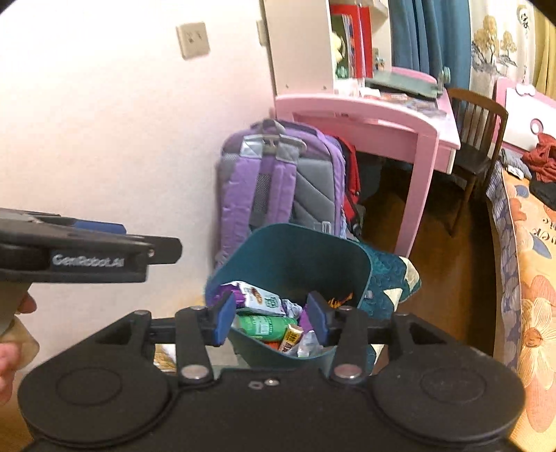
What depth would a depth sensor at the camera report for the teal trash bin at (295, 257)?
Depth: 20.1 inches.

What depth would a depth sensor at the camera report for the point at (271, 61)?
Depth: 26.5 inches.

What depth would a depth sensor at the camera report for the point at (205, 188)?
Depth: 25.4 inches.

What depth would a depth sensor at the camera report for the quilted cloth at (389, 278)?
Depth: 26.6 inches.

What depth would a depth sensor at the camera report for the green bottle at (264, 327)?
Depth: 17.0 inches.

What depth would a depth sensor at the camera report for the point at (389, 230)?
Depth: 52.3 inches.

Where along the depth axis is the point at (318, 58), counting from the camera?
Somewhere near 23.2 inches.

